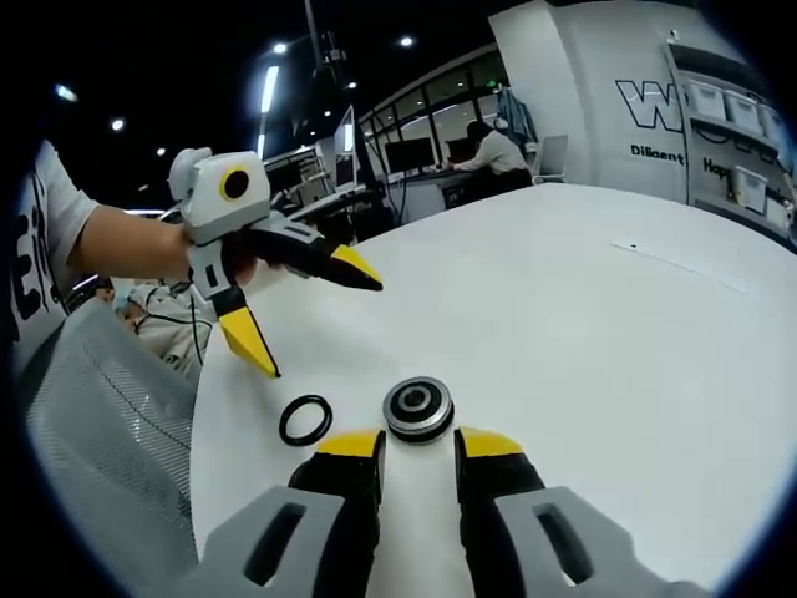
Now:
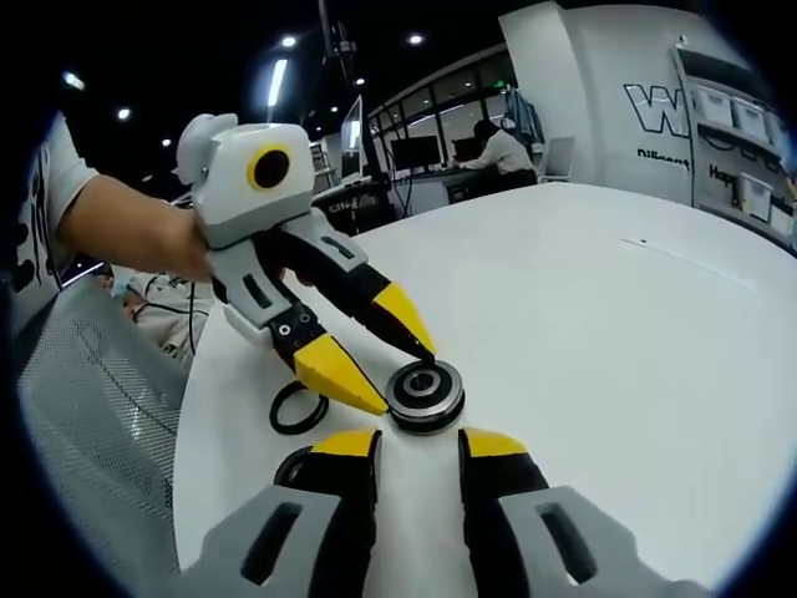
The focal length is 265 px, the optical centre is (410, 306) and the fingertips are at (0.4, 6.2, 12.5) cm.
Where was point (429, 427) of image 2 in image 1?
[422, 438]
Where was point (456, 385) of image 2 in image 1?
[445, 400]
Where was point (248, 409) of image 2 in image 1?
[259, 420]
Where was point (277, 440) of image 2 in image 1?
[287, 451]
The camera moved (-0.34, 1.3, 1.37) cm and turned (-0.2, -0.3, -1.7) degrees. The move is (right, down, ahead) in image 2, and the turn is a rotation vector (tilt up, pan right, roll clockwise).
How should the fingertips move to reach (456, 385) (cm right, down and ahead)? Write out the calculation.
In image 1: (445, 400)
Lens distortion: too large to triangulate
Depth by eye ≈ 13.1 cm
Right of the camera ≈ 2.4 cm
Down from the camera ≈ 4.1 cm
Offset = (right, down, depth) − fingertips = (2.4, 4.1, 13.1) − (0.4, 6.2, 12.5) = (2.0, -2.1, 0.6) cm
Between the fingers? no
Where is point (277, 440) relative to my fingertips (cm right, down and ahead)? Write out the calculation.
In image 1: (287, 451)
Lens distortion: too large to triangulate
Depth by eye ≈ 13.6 cm
Right of the camera ≈ -8.4 cm
Down from the camera ≈ 8.4 cm
Offset = (right, down, depth) − fingertips = (-8.4, 8.4, 13.6) − (0.4, 6.2, 12.5) = (-8.8, 2.2, 1.1) cm
Between the fingers? no
